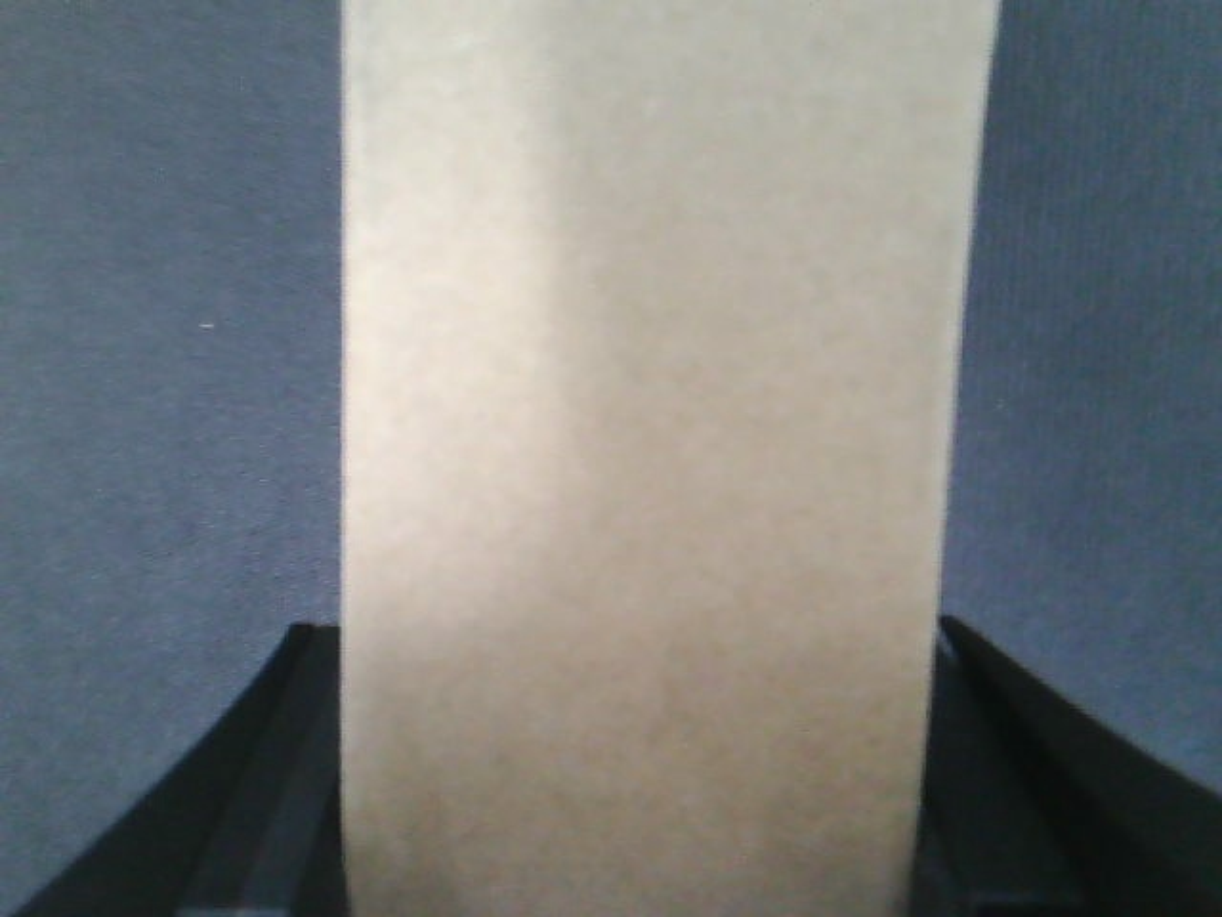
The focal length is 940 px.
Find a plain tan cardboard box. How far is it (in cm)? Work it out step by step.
Location: (659, 234)
Opposite edges: (347, 457), (944, 459)
Size in pixels = √((944 − 347)² + (459 − 457)²) = 597 px
Real size ≈ 4.8 cm
Distance = focal length × real size ÷ size in pixels = 940 × 4.8 ÷ 597 = 7.6 cm
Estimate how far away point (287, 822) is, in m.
0.07
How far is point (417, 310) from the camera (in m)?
0.07
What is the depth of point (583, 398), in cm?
7.4
